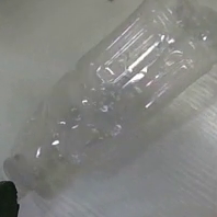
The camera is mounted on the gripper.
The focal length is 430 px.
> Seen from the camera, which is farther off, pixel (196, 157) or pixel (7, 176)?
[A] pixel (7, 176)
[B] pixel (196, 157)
A
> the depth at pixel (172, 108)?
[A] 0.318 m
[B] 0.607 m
A
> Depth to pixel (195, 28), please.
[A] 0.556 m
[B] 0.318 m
B
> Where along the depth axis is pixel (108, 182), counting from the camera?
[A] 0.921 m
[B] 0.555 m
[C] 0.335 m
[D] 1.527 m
C
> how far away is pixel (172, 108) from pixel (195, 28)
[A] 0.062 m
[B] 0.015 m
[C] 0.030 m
A
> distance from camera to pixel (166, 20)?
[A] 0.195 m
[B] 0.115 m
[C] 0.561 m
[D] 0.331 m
D
